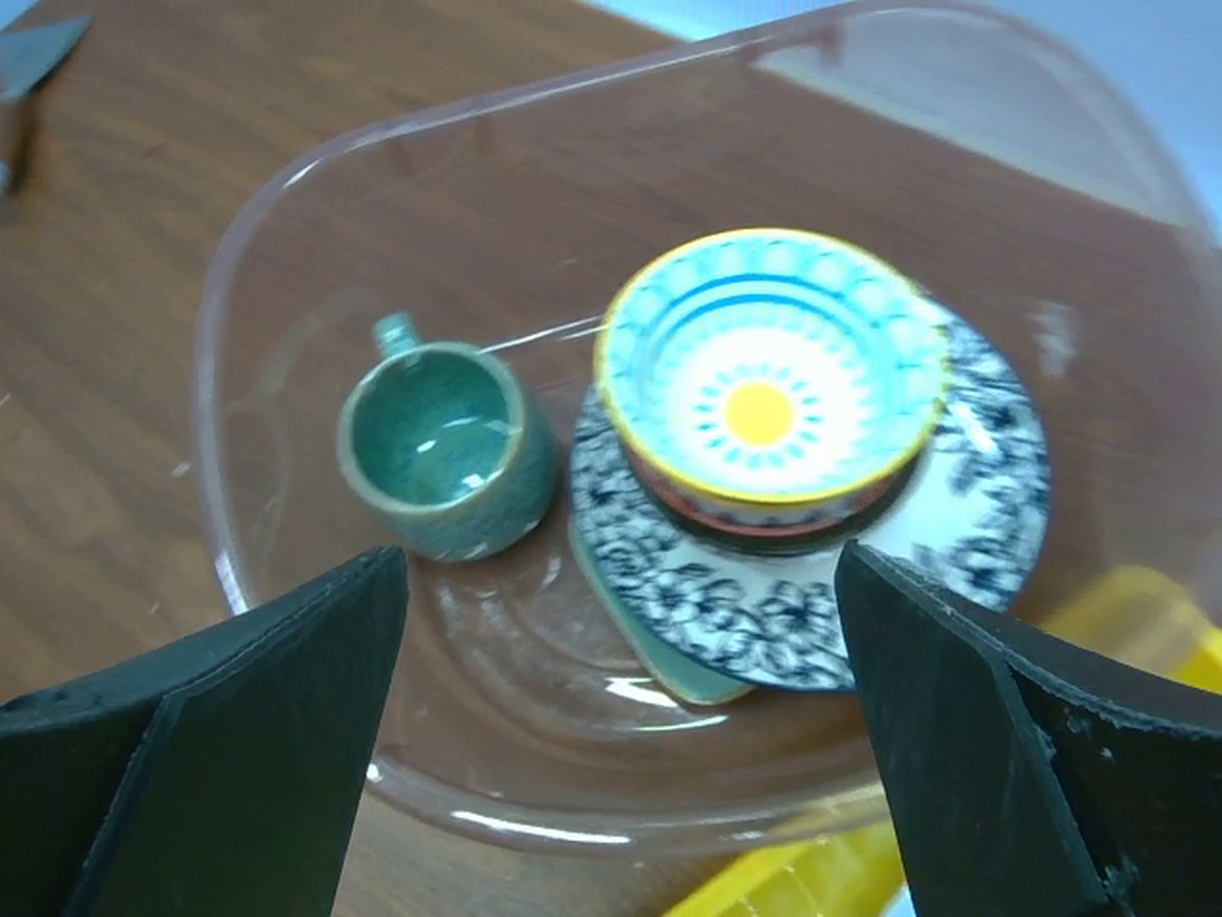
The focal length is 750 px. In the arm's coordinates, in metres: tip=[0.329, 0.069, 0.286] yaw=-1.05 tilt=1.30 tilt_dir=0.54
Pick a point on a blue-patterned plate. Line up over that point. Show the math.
Blue-patterned plate: pixel (757, 619)
Where the gripper would land: (662, 715)
Error right in the image ≈ 0.045 m
Error up in the image ≈ 0.032 m
Image right, in the arm's axes = (cos(yaw), sin(yaw)) = (cos(-1.05), sin(-1.05)) = (0.498, -0.867)
Image up, in the arm's axes = (-sin(yaw), cos(yaw)) = (0.867, 0.498)
Move = error right × image right + error up × image up = 0.045 × (0.498, -0.867) + 0.032 × (0.867, 0.498) = (0.050, -0.023) m
New position = tip + move = (0.329, 0.069) + (0.050, -0.023) = (0.379, 0.046) m
Length of the move = √(0.050² + (-0.023)²) = 0.055 m
Lined up to begin with (within 0.02 m)? 0.055 ≥ 0.02, so no
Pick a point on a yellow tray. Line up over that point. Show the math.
Yellow tray: pixel (860, 887)
Where the gripper would land: (662, 715)
Error right in the image ≈ 0.092 m
Error up in the image ≈ -0.081 m
Image right, in the arm's axes = (cos(yaw), sin(yaw)) = (cos(-1.05), sin(-1.05)) = (0.498, -0.867)
Image up, in the arm's axes = (-sin(yaw), cos(yaw)) = (0.867, 0.498)
Move = error right × image right + error up × image up = 0.092 × (0.498, -0.867) + (-0.081) × (0.867, 0.498) = (-0.024, -0.120) m
New position = tip + move = (0.329, 0.069) + (-0.024, -0.120) = (0.305, -0.051) m
Length of the move = √((-0.024)² + (-0.120)²) = 0.122 m
Lined up to begin with (within 0.02 m)? 0.122 ≥ 0.02, so no
